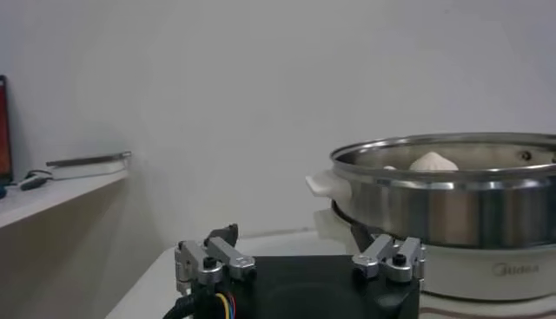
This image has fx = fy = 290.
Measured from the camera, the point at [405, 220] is 286 mm away.
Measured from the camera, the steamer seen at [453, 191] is 260 mm away.
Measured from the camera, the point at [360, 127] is 672 mm away.
